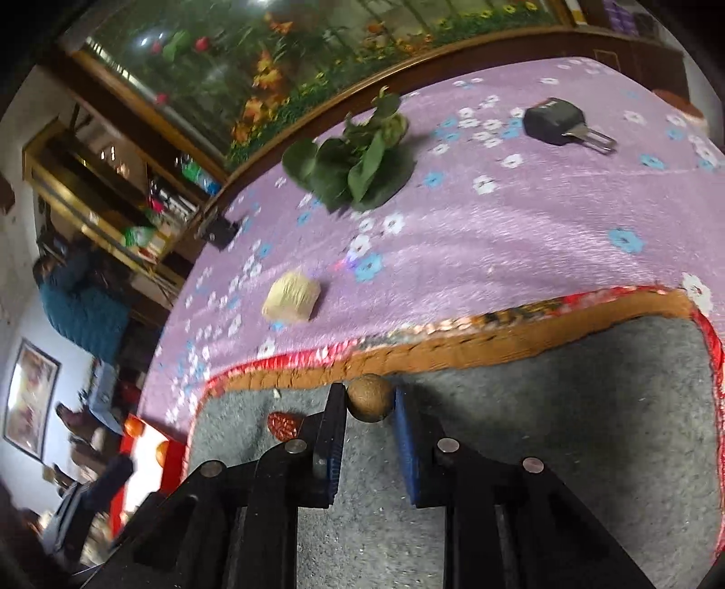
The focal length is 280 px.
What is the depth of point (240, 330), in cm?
27.3
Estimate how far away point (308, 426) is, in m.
0.090
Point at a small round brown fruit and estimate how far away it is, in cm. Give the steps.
Pixel: (371, 397)
Opposite edges: (370, 374), (370, 422)
Span in pixels = 422 − 374 = 48 px
True span ≈ 2.1 cm
Distance = focal length × true span ÷ span in pixels = 280 × 2.1 ÷ 48 = 12.2 cm
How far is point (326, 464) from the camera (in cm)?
7.0
